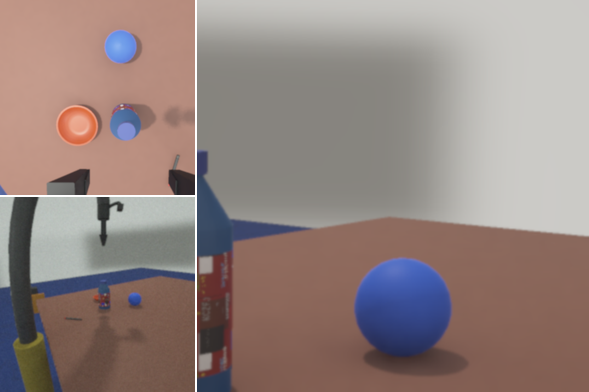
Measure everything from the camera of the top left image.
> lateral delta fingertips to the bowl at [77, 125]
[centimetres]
left: 10.6
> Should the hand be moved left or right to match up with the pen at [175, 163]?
right
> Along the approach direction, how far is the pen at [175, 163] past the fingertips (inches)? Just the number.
11.6
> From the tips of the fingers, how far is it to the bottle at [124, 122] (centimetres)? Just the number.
16.2
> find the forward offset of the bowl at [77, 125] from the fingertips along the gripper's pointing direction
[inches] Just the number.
11.6
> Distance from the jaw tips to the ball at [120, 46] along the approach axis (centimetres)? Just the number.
22.4
